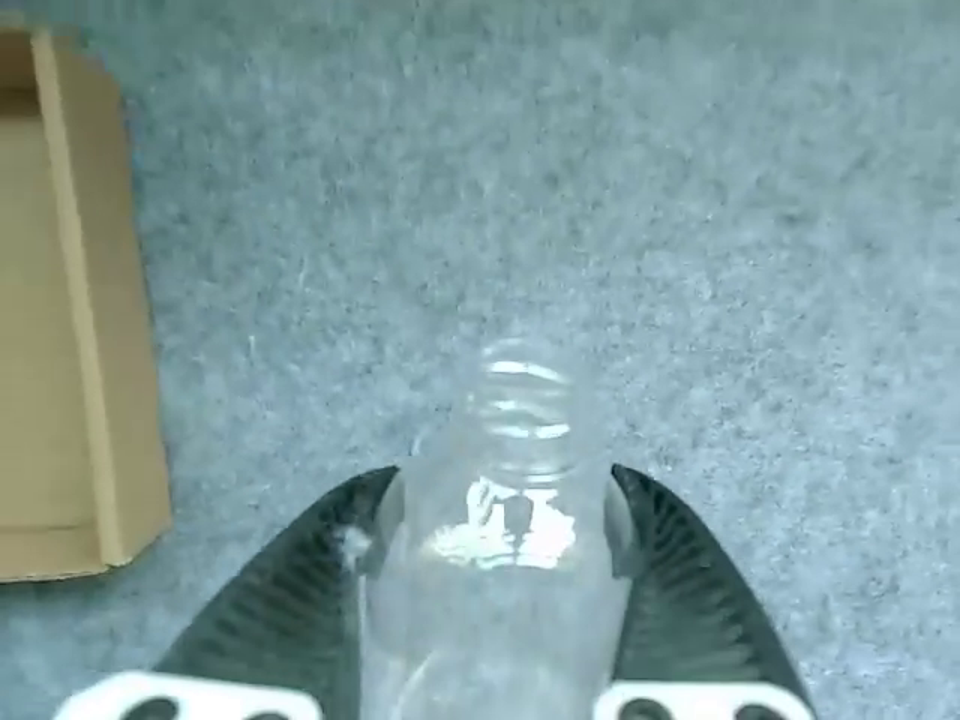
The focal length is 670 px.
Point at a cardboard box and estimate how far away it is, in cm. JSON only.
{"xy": [51, 443], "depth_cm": 23.2}
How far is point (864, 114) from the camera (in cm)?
23.0
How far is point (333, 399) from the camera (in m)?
0.236
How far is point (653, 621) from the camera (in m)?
0.085
